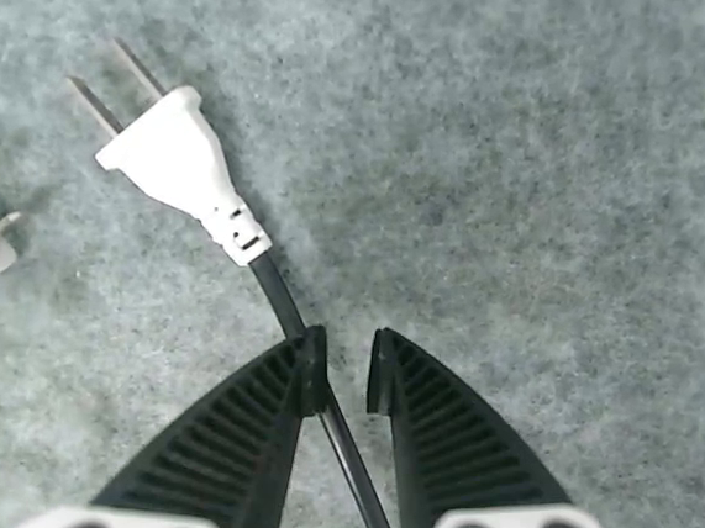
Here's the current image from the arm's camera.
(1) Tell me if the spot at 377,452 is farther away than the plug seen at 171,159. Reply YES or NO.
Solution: YES.
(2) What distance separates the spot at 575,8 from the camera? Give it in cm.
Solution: Close to 11.9 centimeters.
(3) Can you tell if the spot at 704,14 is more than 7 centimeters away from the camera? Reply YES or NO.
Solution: YES.
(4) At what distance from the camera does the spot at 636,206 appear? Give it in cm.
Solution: About 12.7 centimeters.
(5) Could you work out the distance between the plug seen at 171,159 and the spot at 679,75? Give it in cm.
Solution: 11.3 centimeters or so.
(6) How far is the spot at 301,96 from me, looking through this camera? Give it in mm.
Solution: It's 127 millimeters away.
